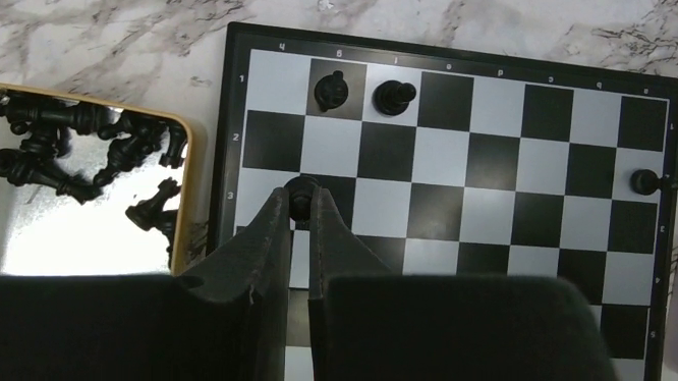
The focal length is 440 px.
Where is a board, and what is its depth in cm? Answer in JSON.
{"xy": [476, 182], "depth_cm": 25.4}
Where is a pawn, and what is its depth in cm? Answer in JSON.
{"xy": [12, 164], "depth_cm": 23.1}
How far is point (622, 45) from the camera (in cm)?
28.3
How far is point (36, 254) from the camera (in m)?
0.24
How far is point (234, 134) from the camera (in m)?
0.24
